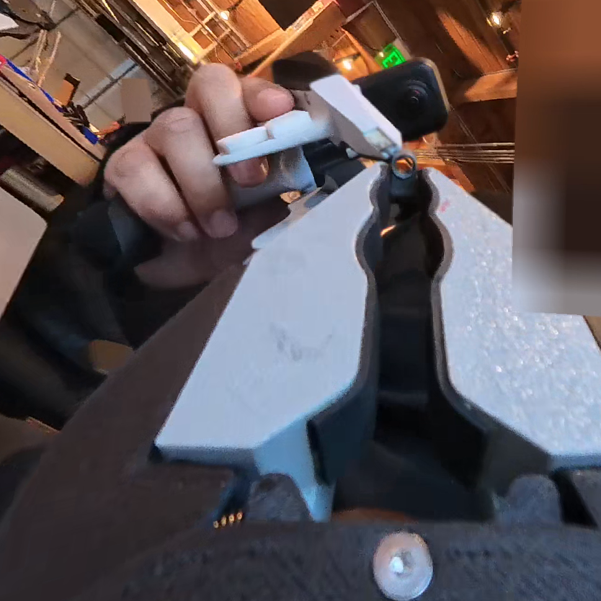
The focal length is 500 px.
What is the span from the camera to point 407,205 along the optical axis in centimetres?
13.5

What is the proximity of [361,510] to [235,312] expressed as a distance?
0.657 feet

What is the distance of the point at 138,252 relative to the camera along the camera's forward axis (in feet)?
0.787

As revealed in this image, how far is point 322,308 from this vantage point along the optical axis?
3.47 inches

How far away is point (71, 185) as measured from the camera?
697mm

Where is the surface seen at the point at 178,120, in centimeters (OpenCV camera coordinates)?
(-5.0, -7.9, 21.9)

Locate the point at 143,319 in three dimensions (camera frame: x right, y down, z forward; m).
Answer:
(-0.091, 0.007, 0.341)

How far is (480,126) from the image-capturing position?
4.450 meters

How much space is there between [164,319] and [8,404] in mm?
103

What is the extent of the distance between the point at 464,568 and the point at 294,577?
0.055 feet

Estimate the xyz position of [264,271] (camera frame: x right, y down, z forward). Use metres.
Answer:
(-0.006, -0.006, 0.097)

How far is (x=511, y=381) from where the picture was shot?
0.071 metres

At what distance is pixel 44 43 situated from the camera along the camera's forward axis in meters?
4.732

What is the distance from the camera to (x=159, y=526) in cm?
6.6

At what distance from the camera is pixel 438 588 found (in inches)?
2.05
